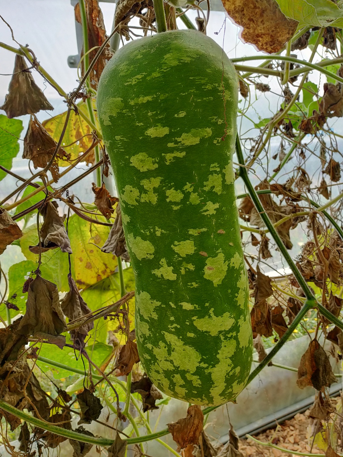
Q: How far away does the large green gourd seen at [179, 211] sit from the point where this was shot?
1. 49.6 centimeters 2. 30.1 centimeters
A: 1.
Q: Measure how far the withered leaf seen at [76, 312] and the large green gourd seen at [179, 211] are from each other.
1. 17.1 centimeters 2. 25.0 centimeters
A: 2.
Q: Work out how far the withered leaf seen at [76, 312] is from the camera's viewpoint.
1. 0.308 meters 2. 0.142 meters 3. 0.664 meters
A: 3.
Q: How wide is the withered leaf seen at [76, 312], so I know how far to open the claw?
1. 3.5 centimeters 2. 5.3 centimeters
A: 1.
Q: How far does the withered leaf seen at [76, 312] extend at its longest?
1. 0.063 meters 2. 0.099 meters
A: 2.
